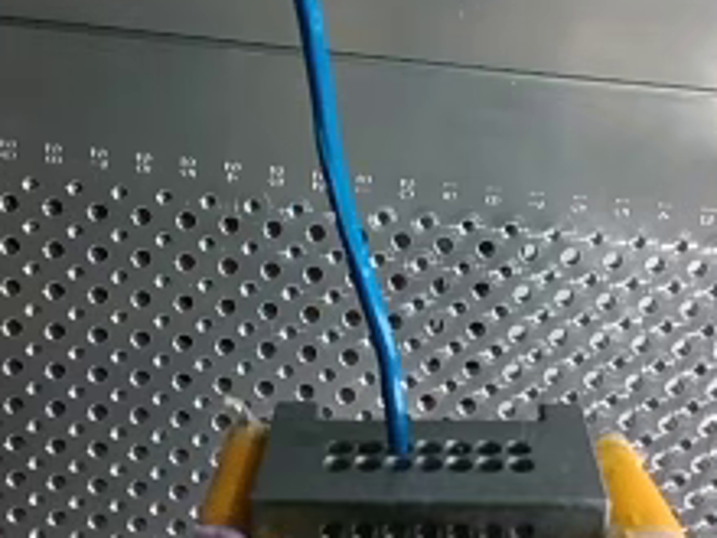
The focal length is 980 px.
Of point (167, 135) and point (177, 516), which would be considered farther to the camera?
point (177, 516)

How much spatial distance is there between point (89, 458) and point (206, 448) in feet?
0.192

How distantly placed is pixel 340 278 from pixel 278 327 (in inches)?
1.53

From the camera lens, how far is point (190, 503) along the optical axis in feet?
1.636

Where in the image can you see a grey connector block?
(418, 471)

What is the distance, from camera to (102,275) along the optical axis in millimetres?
468

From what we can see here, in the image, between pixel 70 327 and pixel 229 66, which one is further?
pixel 70 327

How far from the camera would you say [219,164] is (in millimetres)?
452

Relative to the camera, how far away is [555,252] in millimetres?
454

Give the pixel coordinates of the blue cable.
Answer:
[337, 164]

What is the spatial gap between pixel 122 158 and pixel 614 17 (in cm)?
22.7

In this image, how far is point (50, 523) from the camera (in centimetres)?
50.5

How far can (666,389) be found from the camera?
0.470 m

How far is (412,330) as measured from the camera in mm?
468

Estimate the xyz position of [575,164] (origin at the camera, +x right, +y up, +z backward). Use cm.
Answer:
(9.9, 4.7, -44.3)

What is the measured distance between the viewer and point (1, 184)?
0.460 m

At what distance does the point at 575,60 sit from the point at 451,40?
0.181 feet

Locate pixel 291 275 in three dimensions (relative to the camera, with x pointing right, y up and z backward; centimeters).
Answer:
(-3.1, -0.3, -46.4)
